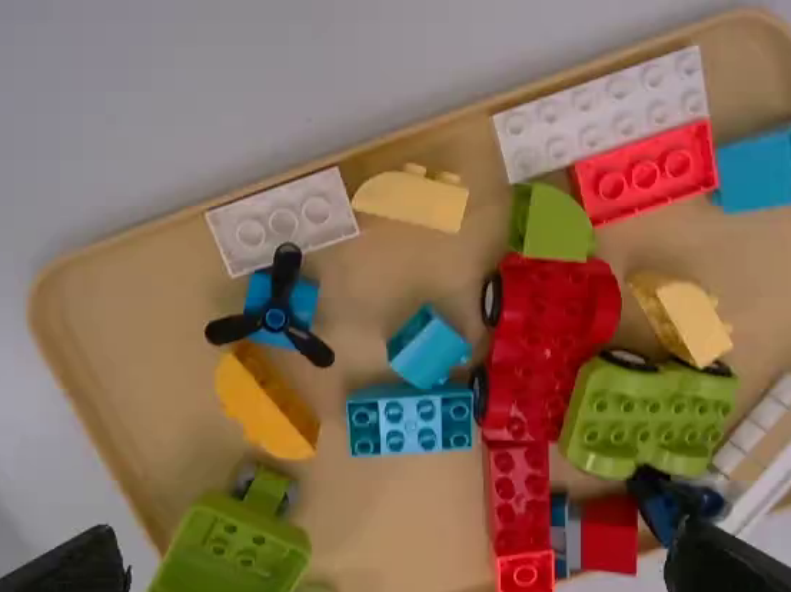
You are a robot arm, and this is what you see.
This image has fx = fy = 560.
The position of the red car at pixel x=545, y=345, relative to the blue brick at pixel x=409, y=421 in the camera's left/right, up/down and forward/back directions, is 6.5 cm right, 3.8 cm up and 1.4 cm back.
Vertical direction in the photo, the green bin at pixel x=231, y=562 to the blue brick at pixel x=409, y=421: up.
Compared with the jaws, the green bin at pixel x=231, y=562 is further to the left in the image.
